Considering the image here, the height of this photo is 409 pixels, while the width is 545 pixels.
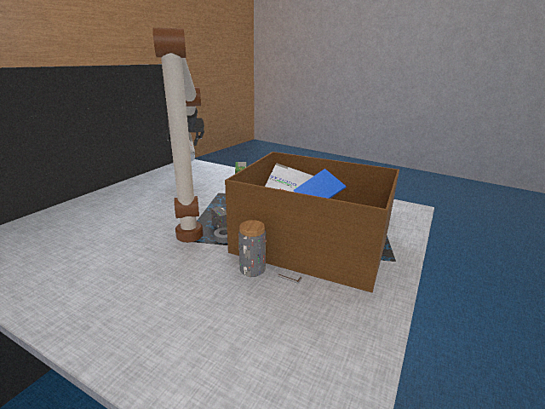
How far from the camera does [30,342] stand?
630 mm

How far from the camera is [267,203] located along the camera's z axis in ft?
2.64

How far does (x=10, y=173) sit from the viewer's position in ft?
3.41

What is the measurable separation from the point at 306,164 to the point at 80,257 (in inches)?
27.81

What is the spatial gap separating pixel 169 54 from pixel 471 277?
1.98 meters

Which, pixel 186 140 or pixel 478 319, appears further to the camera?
pixel 478 319

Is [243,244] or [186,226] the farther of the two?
[186,226]

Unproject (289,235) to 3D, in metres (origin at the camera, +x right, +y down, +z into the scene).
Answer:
(0.042, 0.078, 0.816)

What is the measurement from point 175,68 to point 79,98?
63.8 centimetres

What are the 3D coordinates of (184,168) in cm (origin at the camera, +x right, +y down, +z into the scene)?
(-23.7, -9.7, 87.8)

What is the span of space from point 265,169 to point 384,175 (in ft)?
1.19

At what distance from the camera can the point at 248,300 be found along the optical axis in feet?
2.46

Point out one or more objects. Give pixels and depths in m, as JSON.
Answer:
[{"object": "box", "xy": [219, 217], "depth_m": 1.014}, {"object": "tile", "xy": [321, 185], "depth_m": 0.876}, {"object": "jar", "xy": [252, 248], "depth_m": 0.785}]

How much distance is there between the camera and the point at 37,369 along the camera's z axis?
49.65 inches

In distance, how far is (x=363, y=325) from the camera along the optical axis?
686mm

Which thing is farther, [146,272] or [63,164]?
[63,164]

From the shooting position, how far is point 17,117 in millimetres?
1023

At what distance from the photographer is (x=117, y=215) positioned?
1.12 metres
